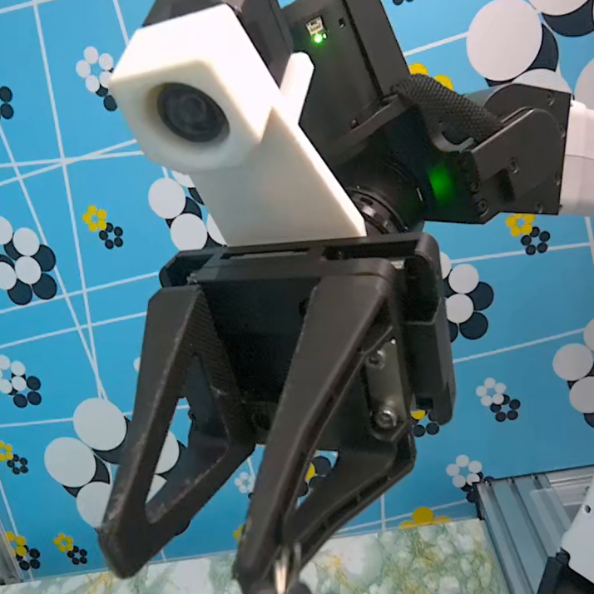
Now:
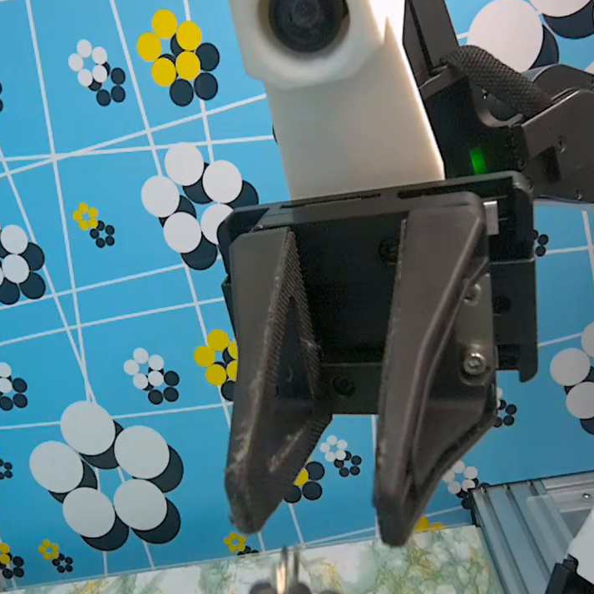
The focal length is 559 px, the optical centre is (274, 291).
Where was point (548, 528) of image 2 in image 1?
[551, 521]
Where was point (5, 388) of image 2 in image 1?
[19, 385]
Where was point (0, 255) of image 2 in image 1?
[13, 257]
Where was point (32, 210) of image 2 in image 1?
[43, 213]
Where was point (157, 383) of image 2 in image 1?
hidden
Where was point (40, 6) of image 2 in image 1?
[48, 14]
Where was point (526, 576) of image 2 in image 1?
[528, 569]
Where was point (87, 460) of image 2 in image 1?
[99, 455]
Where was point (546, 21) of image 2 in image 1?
[545, 19]
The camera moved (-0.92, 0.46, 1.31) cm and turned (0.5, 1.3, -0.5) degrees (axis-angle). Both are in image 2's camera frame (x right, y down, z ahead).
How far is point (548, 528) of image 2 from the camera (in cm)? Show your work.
In image 1: (551, 521)
Lens distortion: small, but non-square pixels can throw off triangulation
Depth: about 66.1 cm
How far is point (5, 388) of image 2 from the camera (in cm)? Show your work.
In image 1: (19, 385)
Lens distortion: small, but non-square pixels can throw off triangulation
Depth: about 76.9 cm
